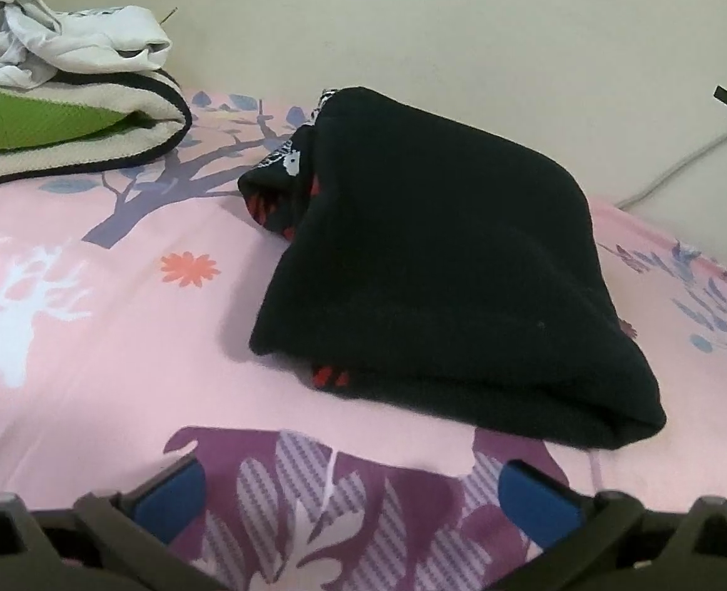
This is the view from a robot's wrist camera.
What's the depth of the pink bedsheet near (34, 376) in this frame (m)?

approximately 0.152 metres

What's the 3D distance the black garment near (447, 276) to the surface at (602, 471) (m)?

approximately 0.117 metres

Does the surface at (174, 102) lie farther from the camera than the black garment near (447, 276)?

yes

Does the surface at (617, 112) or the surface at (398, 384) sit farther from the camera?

the surface at (617, 112)

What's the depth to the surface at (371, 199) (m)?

approximately 0.229 metres

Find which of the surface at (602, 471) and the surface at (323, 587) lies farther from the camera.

the surface at (602, 471)

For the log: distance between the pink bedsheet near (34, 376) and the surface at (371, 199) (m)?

approximately 0.175 metres

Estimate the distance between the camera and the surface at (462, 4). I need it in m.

approximately 0.454 metres

